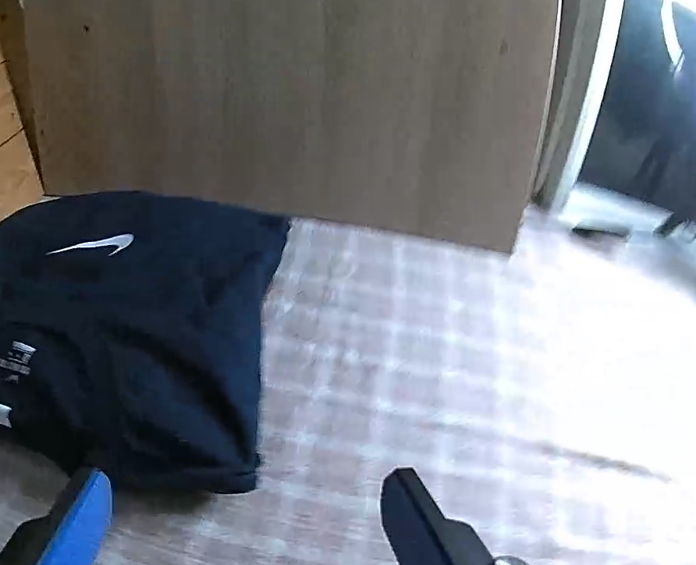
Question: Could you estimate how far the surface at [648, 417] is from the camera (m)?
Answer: It's 0.343 metres away.

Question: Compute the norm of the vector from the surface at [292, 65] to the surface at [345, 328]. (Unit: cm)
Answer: About 24.2 centimetres, straight-line.

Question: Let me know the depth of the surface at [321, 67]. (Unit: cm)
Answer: Roughly 40.9 centimetres.

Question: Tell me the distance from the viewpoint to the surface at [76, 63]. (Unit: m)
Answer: I'd estimate 0.407 metres.

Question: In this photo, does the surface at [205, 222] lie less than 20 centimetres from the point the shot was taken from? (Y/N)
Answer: N.

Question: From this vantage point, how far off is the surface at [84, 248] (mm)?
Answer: 338 millimetres.

